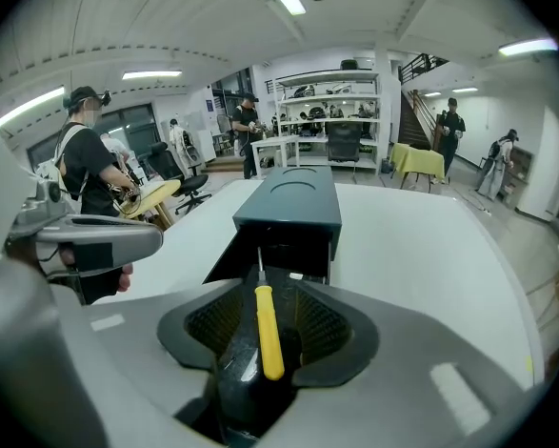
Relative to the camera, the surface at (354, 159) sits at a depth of 1921 mm.
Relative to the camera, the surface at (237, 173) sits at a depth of 3353 mm.
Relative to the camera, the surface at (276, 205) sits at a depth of 214 mm.
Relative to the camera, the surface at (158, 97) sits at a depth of 2358 mm.
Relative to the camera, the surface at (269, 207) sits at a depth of 211 mm.
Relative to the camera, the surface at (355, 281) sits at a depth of 176 mm.
